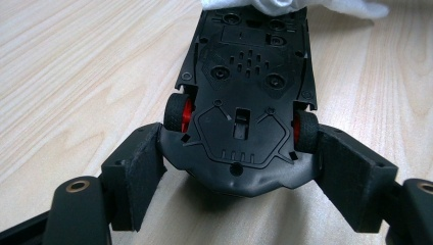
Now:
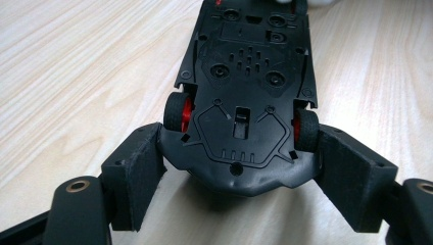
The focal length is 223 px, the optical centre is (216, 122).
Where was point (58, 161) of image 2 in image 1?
[60, 156]
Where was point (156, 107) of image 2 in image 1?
[158, 103]
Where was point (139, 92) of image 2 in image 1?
[140, 88]
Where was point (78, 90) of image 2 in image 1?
[78, 86]
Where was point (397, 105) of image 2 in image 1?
[390, 104]
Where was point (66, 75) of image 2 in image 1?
[66, 70]
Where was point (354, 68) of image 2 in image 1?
[350, 68]
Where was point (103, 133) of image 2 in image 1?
[105, 128]
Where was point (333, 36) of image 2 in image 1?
[329, 37]
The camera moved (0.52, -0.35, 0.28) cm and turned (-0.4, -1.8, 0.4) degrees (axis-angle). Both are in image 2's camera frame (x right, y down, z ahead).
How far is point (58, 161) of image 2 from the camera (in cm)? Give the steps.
Match in image 1: (60, 156)
Lens distortion: small
Without the rotation = (60, 156) rotated by (0.4, 1.8, -0.4) degrees = (71, 155)
Disparity in x = 71 - 58 = 13 px
Pixels from centre = 71 - 216 = -145 px
Depth = (focal length × move right - pixels from centre × move ahead) / disparity = (223 × 0.52 - (-145) × 0.28) / 13 = (115.96 - (-40.6)) / 13 = 156.56 / 13 = 12.0 cm
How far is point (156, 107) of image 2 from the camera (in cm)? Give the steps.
Match in image 1: (158, 103)
Lens distortion: small
Without the rotation = (158, 103) rotated by (0.4, 1.8, -0.4) degrees = (165, 102)
Disparity in x = 165 - 156 = 9 px, too small to triangulate
Depth ≈ 14.5 cm
